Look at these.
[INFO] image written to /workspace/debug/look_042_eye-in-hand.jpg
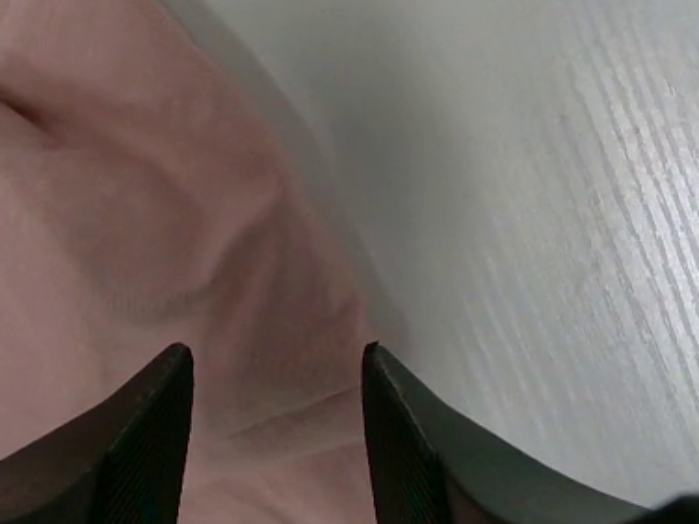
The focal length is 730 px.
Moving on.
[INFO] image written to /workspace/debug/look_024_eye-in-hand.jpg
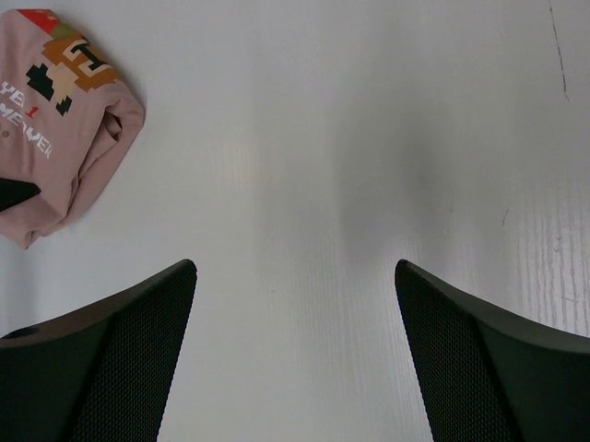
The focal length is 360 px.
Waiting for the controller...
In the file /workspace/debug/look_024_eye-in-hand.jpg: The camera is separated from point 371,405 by 275mm.
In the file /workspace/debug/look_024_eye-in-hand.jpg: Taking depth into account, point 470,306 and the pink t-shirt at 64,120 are 406mm apart.
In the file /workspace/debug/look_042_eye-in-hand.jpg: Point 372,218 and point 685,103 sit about 71mm from each other.
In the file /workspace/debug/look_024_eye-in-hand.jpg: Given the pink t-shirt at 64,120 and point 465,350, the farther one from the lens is the pink t-shirt at 64,120.
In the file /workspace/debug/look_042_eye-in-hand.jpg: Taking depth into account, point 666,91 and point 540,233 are 39mm apart.
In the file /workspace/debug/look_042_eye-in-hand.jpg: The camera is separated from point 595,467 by 176mm.
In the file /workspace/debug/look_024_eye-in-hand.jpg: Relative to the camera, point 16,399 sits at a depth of 58mm.
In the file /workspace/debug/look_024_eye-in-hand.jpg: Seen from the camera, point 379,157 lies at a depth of 268mm.
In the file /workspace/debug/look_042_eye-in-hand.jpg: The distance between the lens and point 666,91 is 159mm.
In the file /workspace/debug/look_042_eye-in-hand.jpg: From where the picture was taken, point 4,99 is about 177mm away.
